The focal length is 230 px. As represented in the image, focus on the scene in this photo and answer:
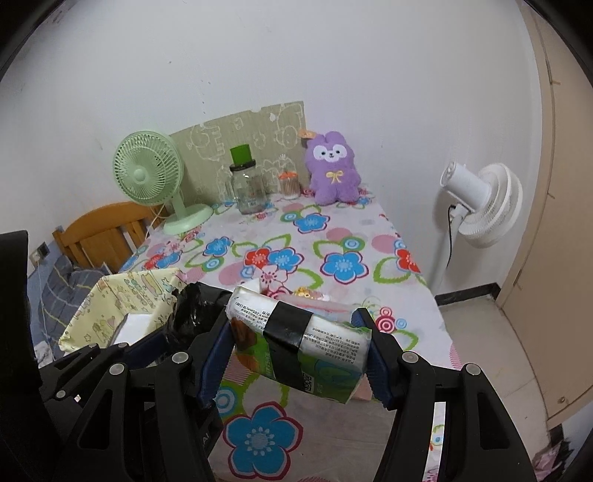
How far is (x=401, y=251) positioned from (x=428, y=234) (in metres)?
0.533

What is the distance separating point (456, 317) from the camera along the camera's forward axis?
97.8 centimetres

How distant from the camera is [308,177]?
69.6 centimetres

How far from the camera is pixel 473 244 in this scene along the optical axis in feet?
1.802

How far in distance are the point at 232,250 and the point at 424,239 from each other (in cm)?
73.2

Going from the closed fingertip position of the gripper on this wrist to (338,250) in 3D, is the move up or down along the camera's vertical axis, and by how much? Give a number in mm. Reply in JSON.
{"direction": "up", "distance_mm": 43}

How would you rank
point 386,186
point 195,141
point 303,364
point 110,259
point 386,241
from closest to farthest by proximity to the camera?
1. point 303,364
2. point 386,241
3. point 195,141
4. point 386,186
5. point 110,259

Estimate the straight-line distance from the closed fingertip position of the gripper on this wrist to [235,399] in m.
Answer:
0.173

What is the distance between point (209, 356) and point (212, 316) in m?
0.059

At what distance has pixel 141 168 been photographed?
0.445 meters

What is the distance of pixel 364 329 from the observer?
0.095 metres

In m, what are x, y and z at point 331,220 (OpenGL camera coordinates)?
(0.086, 0.077, -0.516)

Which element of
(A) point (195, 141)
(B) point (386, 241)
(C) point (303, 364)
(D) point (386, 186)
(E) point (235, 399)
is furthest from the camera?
(D) point (386, 186)

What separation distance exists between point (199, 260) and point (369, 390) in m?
0.417

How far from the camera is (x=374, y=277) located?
34.5 centimetres

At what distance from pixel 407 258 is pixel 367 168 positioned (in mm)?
413

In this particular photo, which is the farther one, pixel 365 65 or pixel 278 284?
pixel 365 65

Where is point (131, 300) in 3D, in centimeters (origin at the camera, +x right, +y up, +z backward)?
(-27.9, -8.0, -31.4)

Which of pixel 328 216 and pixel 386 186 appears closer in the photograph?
pixel 328 216

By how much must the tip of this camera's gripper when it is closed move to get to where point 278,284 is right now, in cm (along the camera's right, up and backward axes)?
(-2.7, -1.3, -24.0)

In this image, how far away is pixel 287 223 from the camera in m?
0.536

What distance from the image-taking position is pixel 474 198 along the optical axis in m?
0.503

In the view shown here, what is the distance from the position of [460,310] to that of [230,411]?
4.237 feet

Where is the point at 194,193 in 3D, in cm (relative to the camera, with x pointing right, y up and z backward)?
(-35.3, 21.5, -73.4)

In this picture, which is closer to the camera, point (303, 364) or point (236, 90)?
point (303, 364)

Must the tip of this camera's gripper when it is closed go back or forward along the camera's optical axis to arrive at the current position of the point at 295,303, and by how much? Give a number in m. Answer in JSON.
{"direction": "forward", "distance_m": 0.121}

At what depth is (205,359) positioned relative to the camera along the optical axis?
7.4cm
